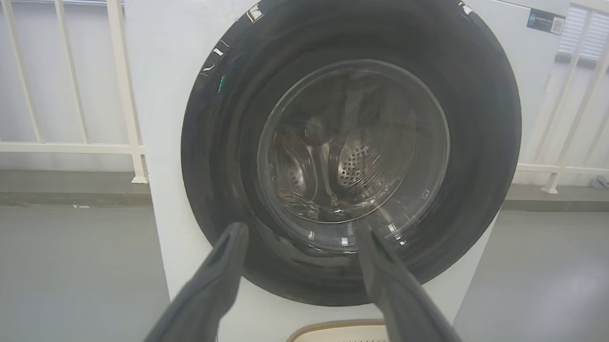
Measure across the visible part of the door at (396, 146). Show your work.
Real size ≈ 46.7 cm
Edge pixels: (181, 146), (519, 146)
Apparent size = 519 - 181 = 338 px
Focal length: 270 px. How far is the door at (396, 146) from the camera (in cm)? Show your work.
Distance from the camera = focal length × real size / apparent size = 270 × 46.7 / 338 = 37.3 cm
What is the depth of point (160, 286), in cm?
76.6
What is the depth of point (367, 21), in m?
0.315
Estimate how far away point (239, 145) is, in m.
0.369
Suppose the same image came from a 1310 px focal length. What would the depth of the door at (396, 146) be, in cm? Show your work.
Distance from the camera = focal length × real size / apparent size = 1310 × 46.7 / 338 = 181.0 cm
